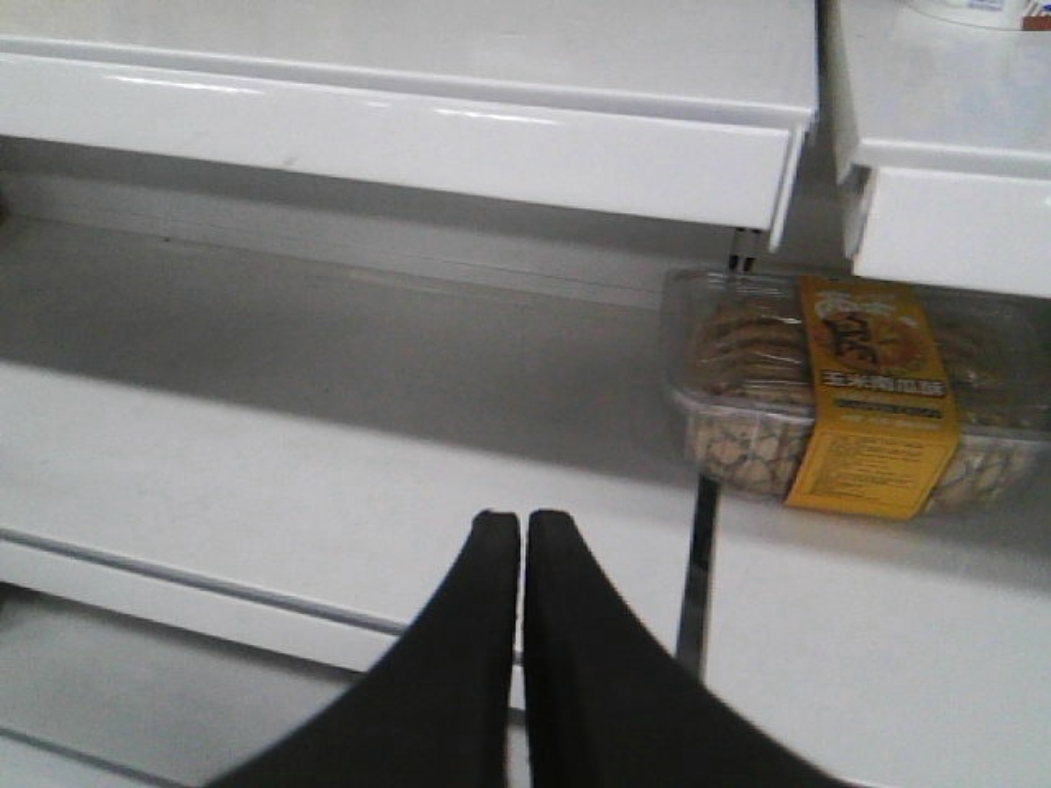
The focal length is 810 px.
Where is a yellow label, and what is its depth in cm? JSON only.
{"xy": [881, 447], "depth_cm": 44.3}
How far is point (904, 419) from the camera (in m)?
0.435
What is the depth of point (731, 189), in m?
0.236
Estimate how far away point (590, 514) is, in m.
0.500
